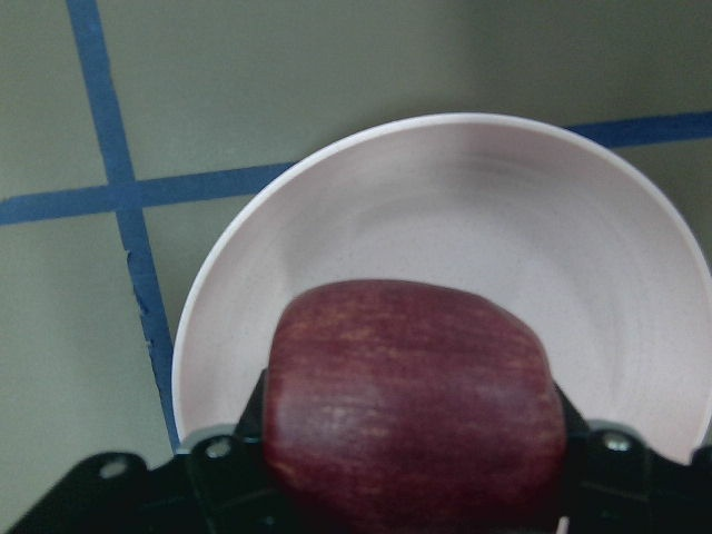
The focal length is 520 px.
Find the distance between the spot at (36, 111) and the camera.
around 183 mm
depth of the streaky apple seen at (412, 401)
around 108 mm
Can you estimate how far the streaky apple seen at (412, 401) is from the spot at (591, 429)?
around 41 mm
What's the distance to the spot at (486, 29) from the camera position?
around 183 mm
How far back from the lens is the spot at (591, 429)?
around 113 mm
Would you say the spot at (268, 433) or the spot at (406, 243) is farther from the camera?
the spot at (406, 243)
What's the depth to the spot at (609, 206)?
around 182 mm
